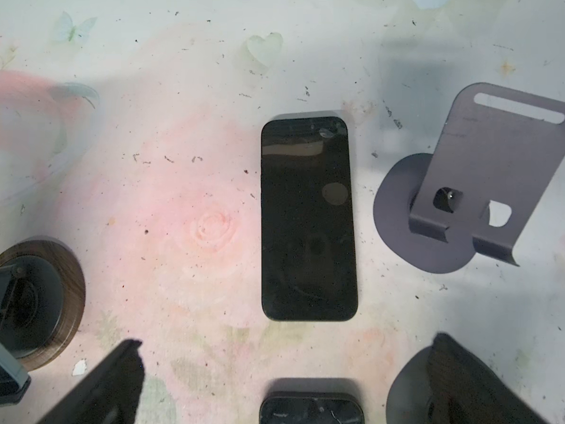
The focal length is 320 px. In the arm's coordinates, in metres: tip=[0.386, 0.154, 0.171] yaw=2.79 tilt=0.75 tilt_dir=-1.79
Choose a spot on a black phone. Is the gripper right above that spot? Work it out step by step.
Black phone: at (309, 280)
Going straight down, the gripper lands at: (301, 301)
Offset right in the picture: about 0.006 m
Offset up in the picture: about 0.014 m
Picture right, in the arm's axes = (cos(yaw), sin(yaw)) = (cos(2.79), sin(2.79)) = (-0.939, 0.344)
Picture up, in the arm's axes = (-sin(yaw), cos(yaw)) = (-0.344, -0.939)
Move = offset right * picture right + offset up * picture up = 0.006 * (-0.939, 0.344) + 0.014 * (-0.344, -0.939) = (-0.010, -0.011) m
Goal = tip + move = (0.386, 0.154) + (-0.010, -0.011) = (0.376, 0.143) m
Distance to move = sqrt((-0.010)^2 + (-0.011)^2) = 0.015 m
Lined up (within 0.02 m)? 0.015 < 0.02, so yes
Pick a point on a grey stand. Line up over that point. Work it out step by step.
Grey stand: at (495, 159)
Going straight down, the gripper lands at: (301, 301)
Offset right in the picture: about 0.110 m
Offset up in the picture: about 0.074 m
Picture right, in the arm's axes = (cos(yaw), sin(yaw)) = (cos(2.79), sin(2.79)) = (-0.939, 0.344)
Picture up, in the arm's axes = (-sin(yaw), cos(yaw)) = (-0.344, -0.939)
Move = offset right * picture right + offset up * picture up = 0.110 * (-0.939, 0.344) + 0.074 * (-0.344, -0.939) = (-0.129, -0.032) m
Goal = tip + move = (0.386, 0.154) + (-0.129, -0.032) = (0.257, 0.122) m
Distance to move = sqrt((-0.129)^2 + (-0.032)^2) = 0.133 m
Lined up to begin with (within 0.02 m)? 0.133 >= 0.02, so no
